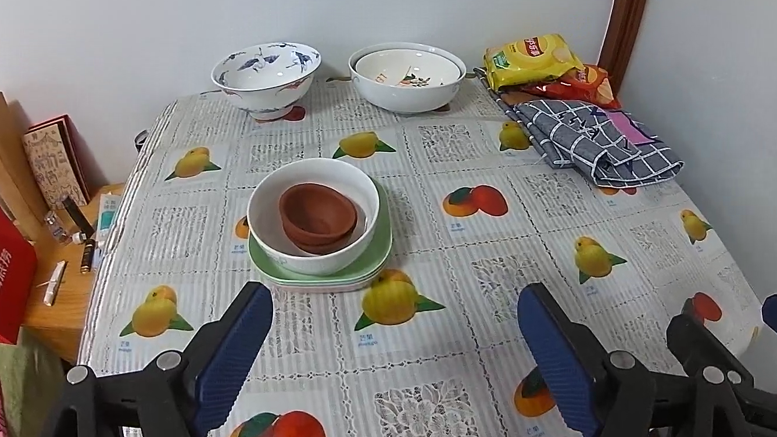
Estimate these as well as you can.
**For my lab report, what is the width of the white bowl at x=263, y=218?**
12.2 centimetres

**From where this photo was taken, how far away is the yellow crisp packet at x=538, y=58?**
59.2 centimetres

**If you measured from the camera, would the white bowl at x=263, y=218 or the grey checked cloth at x=573, y=135 be closer?**
the white bowl

